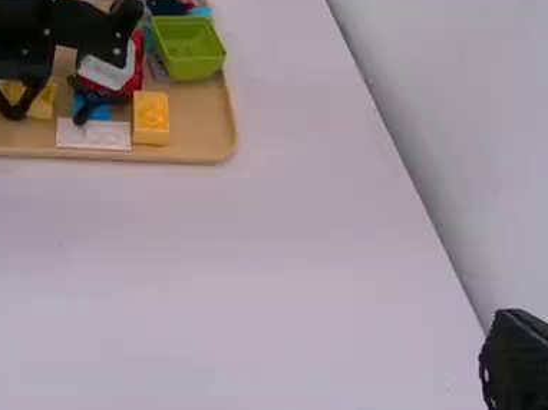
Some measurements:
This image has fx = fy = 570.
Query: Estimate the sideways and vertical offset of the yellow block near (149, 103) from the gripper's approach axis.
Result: Left 6.5 centimeters and down 12.6 centimeters
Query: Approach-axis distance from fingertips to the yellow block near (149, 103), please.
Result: 41.4 centimeters
